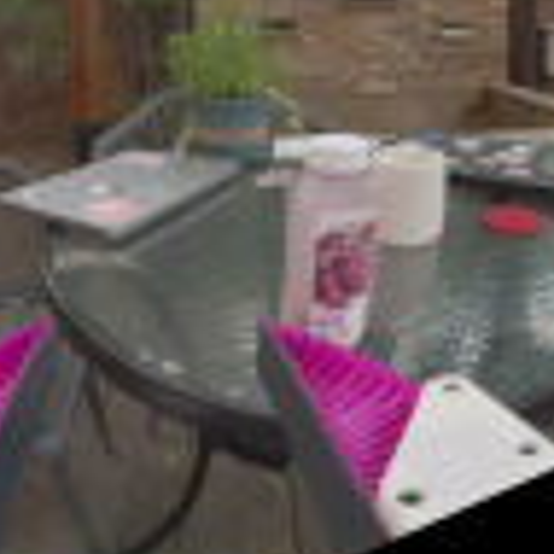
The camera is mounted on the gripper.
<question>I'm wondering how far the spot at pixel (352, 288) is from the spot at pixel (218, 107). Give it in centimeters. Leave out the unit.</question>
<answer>45.7</answer>
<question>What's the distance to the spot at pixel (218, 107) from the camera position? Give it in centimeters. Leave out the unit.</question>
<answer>75.7</answer>
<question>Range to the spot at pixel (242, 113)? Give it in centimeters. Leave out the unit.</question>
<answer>76.7</answer>
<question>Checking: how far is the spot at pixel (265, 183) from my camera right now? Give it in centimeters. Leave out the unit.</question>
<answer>78.7</answer>
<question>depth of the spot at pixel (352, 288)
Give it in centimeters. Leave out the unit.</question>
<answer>42.3</answer>
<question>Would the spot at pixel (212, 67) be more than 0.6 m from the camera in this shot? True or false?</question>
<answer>True.</answer>
